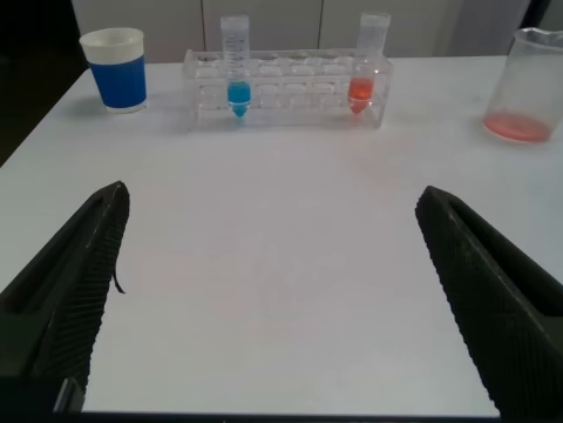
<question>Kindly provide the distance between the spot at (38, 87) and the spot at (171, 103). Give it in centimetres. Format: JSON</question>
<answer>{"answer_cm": 245.6}</answer>
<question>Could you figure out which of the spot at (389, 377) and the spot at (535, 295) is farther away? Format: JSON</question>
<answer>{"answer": "spot at (389, 377)"}</answer>
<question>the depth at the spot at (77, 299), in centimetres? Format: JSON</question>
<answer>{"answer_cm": 7.8}</answer>
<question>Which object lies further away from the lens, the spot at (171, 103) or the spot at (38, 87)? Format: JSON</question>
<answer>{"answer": "spot at (38, 87)"}</answer>
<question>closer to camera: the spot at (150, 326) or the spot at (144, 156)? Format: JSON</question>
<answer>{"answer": "spot at (150, 326)"}</answer>
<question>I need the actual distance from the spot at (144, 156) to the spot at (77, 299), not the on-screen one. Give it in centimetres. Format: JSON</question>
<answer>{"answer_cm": 35.7}</answer>
